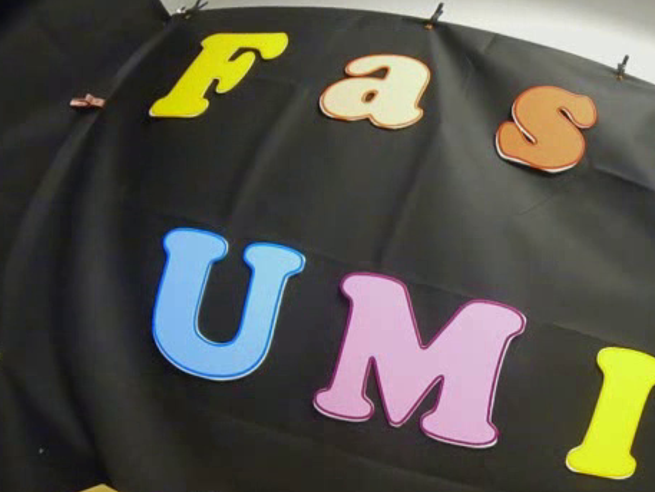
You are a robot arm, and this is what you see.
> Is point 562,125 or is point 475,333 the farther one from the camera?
Checking point 562,125 against point 475,333, the farther from the camera turns out to be point 562,125.
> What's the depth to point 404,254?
Point 404,254 has a depth from the camera of 93.1 cm.
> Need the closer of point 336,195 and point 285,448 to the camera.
Checking point 336,195 against point 285,448, the one with less depth is point 285,448.
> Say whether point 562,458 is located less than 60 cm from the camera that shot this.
no
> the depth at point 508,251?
Judging by eye, point 508,251 is 88.5 cm from the camera.
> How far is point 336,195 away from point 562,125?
Point 562,125 lies at a distance from point 336,195 of about 55.8 cm.
